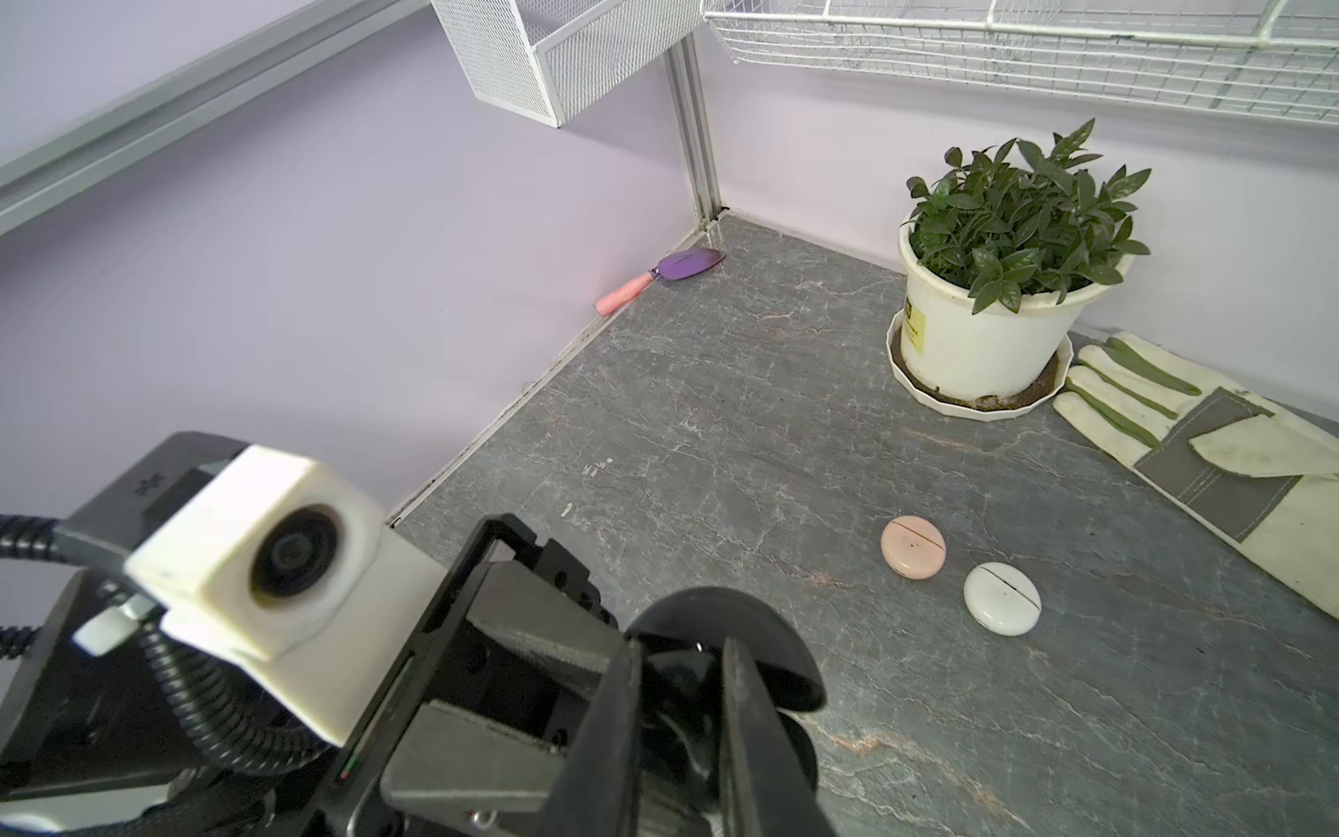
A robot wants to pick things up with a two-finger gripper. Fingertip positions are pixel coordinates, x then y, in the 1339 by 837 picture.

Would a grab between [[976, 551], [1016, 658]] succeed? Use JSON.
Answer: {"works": true}

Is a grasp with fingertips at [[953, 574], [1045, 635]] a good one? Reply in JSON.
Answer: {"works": true}

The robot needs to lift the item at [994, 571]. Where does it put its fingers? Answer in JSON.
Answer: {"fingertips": [[957, 564], [1043, 641]]}

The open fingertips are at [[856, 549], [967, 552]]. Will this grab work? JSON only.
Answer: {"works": true}

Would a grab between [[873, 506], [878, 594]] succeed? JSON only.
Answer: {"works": false, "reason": "slips"}

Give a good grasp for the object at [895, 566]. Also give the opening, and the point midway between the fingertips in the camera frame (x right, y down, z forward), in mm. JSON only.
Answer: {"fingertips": [[870, 532], [955, 573]], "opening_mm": 69, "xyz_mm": [202, 121, 406]}

